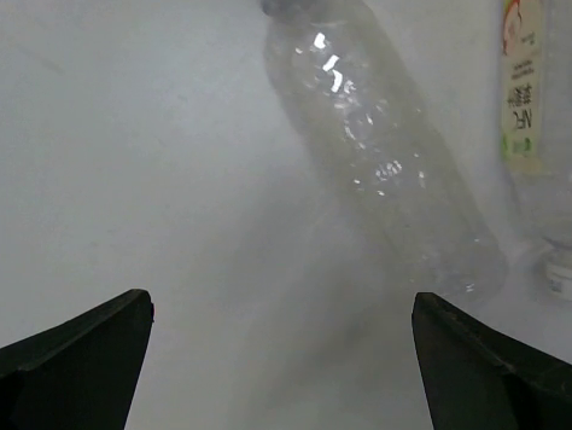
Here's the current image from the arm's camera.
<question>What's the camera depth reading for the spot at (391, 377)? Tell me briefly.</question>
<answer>About 297 mm.</answer>
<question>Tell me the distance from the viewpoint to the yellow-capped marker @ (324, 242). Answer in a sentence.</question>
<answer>This image doesn't seem to have a yellow-capped marker in it.</answer>
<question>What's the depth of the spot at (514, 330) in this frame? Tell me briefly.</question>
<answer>About 286 mm from the camera.</answer>
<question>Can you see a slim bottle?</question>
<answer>Yes</answer>
